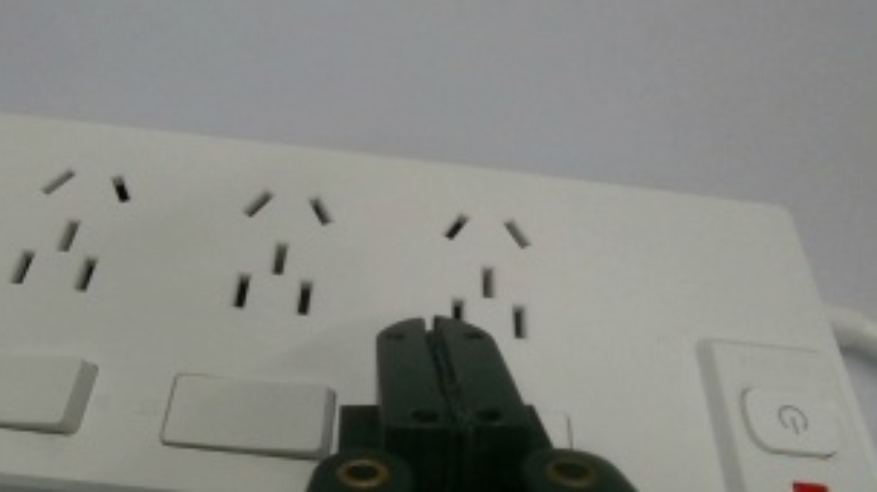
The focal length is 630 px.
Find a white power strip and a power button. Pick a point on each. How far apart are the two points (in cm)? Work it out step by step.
White power strip: pixel (82, 311), depth ≈ 12.0 cm
Power button: pixel (791, 418), depth ≈ 11.8 cm
Difference across the image ≈ 13.7 cm
Depth difference = 12.0 - 11.8 = 0.2 cm
Straight-line distance = √(difference across the image² + depth difference²) = √(13.7² + 0.2²) = 13.7 cm
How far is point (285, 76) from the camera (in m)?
0.20
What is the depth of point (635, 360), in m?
0.12
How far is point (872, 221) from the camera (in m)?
0.18
